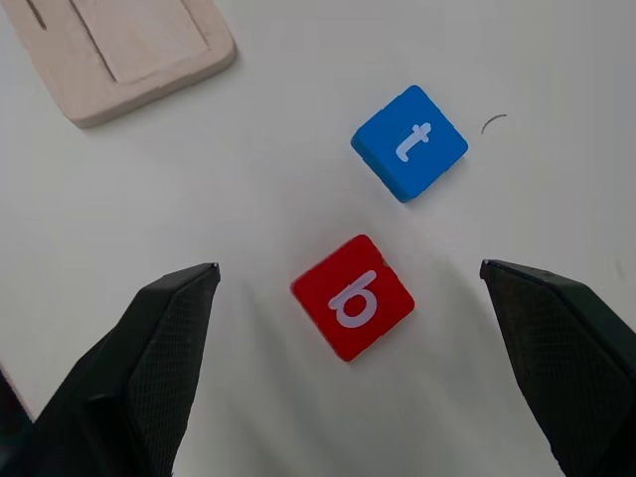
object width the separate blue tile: 3.3 cm.
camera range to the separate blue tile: 14.0 cm.
